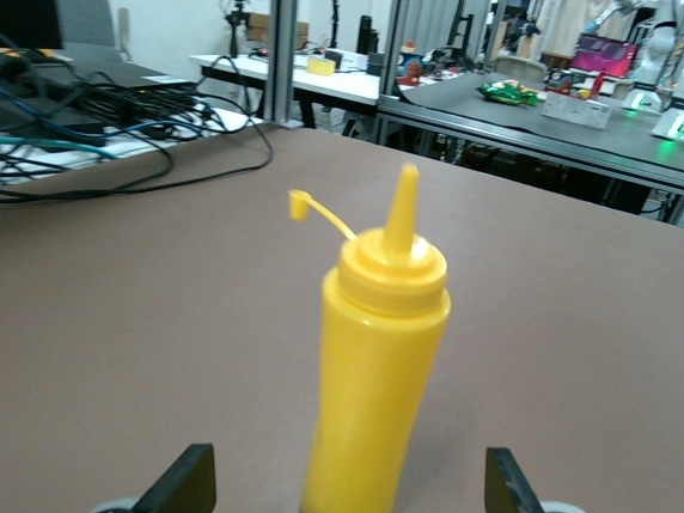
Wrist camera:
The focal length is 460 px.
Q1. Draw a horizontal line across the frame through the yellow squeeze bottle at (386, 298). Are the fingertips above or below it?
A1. In the frame, the fingertips are below the yellow squeeze bottle at (386, 298).

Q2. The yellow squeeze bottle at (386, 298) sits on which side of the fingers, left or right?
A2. Right, that's it.

